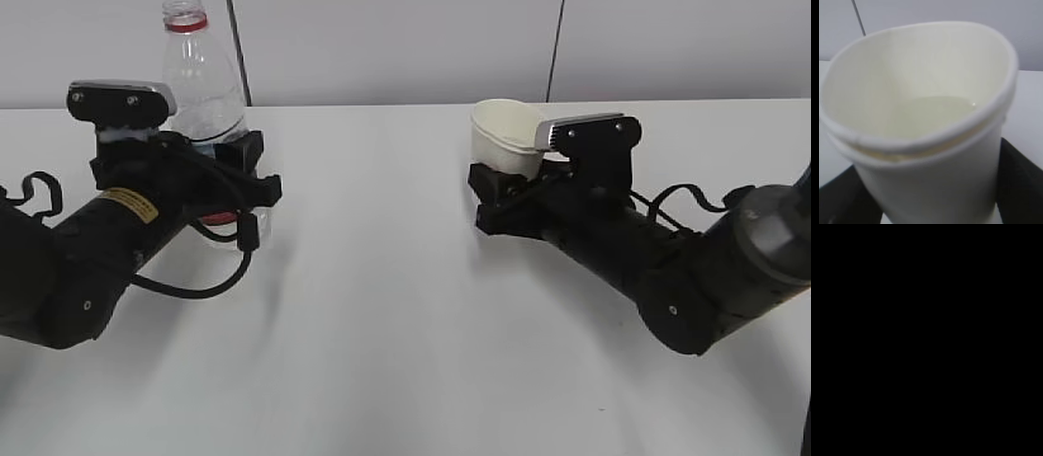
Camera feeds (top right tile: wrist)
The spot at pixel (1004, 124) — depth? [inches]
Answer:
9.2 inches or so.
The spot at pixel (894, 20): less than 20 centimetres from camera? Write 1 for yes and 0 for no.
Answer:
0
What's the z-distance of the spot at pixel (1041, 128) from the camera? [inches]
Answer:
Roughly 8.6 inches.
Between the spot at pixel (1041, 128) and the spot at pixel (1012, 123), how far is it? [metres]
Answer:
Straight line: 0.027 metres.
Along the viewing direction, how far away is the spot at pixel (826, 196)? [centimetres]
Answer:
About 7.2 centimetres from the camera.
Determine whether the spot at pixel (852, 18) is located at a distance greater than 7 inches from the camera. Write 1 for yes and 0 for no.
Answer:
1
